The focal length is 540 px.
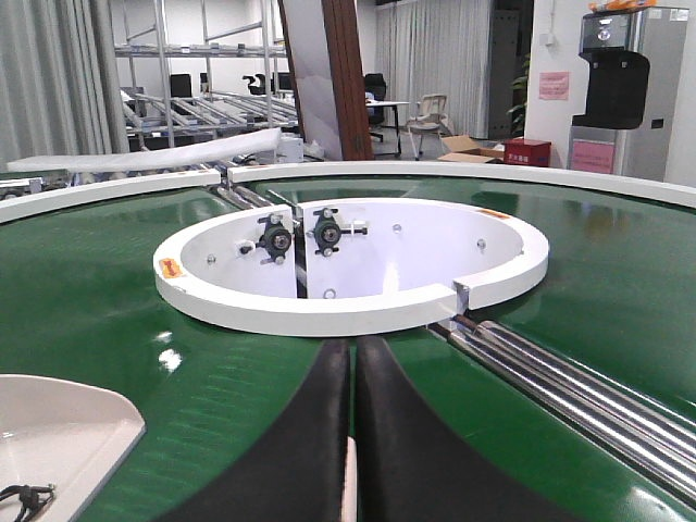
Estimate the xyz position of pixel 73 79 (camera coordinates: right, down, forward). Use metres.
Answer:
(-1.168, -0.693, 2.308)

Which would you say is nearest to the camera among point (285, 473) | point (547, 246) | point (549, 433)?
point (285, 473)

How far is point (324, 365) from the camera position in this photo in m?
0.10

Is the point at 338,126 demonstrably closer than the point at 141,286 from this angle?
No

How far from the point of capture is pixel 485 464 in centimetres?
6.9

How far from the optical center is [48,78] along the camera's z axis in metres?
2.28

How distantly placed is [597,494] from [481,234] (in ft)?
2.20

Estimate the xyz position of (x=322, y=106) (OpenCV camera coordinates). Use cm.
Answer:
(-10.3, -54.6, 214.9)

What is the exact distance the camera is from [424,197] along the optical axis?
54.13 inches

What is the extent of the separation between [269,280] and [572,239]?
594 mm

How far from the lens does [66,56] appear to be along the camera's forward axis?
2.54 m

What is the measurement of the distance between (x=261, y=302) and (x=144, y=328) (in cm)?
15.7

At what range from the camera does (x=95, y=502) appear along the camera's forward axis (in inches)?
16.04

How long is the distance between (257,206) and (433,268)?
1.546ft

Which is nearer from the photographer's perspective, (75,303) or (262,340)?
(262,340)

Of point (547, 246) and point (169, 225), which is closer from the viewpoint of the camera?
point (547, 246)

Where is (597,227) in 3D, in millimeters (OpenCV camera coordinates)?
(494, -29, 1075)

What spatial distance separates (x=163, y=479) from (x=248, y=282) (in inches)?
25.05

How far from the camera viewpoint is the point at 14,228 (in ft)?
3.74

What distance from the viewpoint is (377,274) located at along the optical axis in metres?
1.18

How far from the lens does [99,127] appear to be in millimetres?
2375

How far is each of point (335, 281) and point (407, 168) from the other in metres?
0.61

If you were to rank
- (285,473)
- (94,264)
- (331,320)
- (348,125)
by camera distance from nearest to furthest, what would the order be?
(285,473) → (331,320) → (94,264) → (348,125)
